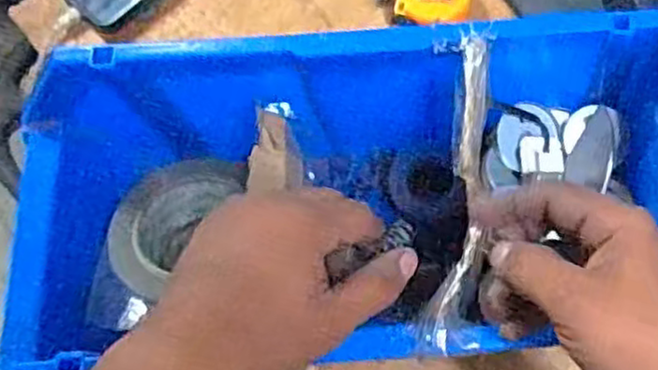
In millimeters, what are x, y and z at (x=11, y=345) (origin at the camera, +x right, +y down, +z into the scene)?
(-197, 102, 512)

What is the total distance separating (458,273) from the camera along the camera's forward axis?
38.4 centimetres

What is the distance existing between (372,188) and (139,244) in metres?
0.173

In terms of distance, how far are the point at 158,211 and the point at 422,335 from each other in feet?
0.817

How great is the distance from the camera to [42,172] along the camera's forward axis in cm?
53.0

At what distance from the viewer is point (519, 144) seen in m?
0.513

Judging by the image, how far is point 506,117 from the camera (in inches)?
20.56

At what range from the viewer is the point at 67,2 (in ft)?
2.237

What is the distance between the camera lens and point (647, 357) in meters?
0.279

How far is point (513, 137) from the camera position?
0.517m

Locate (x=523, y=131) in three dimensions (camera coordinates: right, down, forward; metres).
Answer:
(0.145, -0.040, 0.518)

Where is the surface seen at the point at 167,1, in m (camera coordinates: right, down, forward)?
(-0.141, -0.167, 0.681)

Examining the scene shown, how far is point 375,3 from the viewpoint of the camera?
2.102 feet

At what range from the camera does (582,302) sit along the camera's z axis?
290 millimetres
